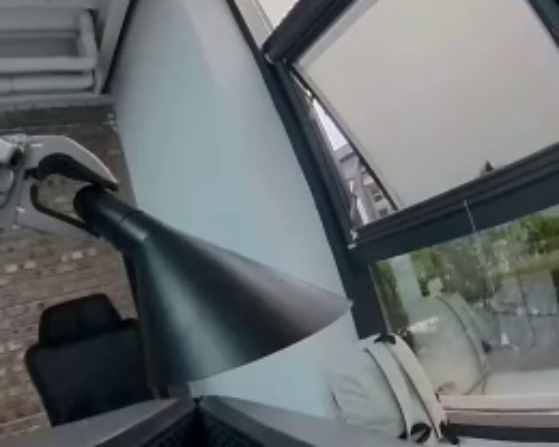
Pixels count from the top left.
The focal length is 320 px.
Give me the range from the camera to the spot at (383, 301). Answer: About 1.201 meters.
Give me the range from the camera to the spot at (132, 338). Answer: About 1.199 meters.
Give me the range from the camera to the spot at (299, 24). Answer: About 1.108 meters.
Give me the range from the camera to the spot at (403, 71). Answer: About 1.079 meters.
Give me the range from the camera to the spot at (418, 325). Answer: About 1.222 meters.
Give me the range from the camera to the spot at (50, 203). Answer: About 1.589 meters.
